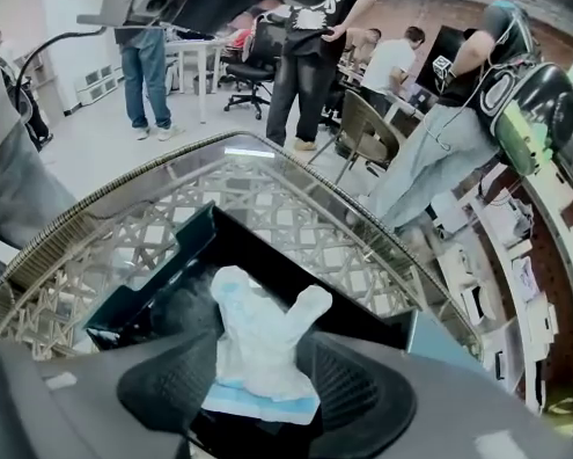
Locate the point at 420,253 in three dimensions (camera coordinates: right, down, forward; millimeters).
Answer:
(962, 148, 1106)

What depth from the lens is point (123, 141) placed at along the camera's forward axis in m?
1.107

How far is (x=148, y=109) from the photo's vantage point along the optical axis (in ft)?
4.741

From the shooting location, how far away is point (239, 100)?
5.783ft

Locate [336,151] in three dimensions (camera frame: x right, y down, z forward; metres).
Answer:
(0.552, -0.856, 1.855)

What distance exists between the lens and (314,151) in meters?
1.693

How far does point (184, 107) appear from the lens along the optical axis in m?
1.675

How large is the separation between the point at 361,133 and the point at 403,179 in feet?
1.168

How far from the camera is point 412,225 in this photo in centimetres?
124.9

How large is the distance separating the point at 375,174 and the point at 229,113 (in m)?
1.744

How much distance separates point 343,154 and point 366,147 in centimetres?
83.3

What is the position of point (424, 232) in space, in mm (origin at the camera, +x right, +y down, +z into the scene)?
(1064, 1, 1198)

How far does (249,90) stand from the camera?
237.2 centimetres

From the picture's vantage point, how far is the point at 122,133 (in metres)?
1.164

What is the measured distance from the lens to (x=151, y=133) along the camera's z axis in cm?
124.4
